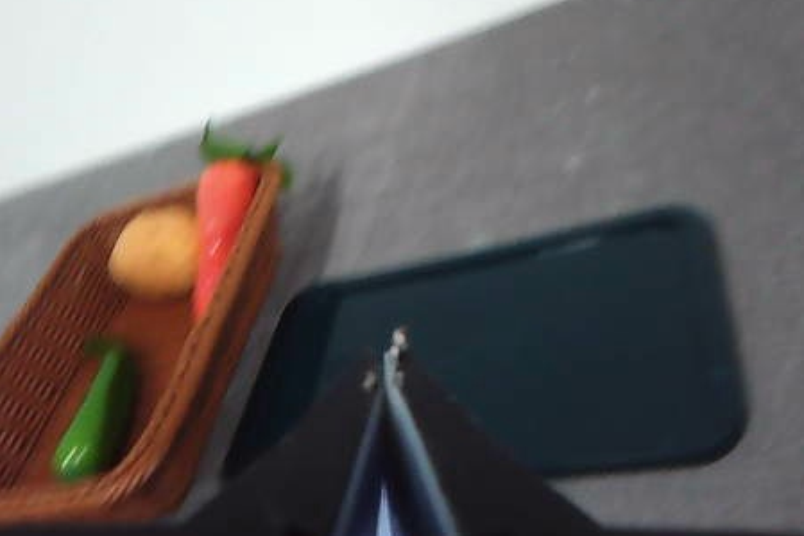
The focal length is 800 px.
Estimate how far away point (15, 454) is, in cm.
50.6
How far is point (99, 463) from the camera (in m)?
0.445
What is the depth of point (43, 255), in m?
0.803
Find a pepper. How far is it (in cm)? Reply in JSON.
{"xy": [90, 445], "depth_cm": 44.6}
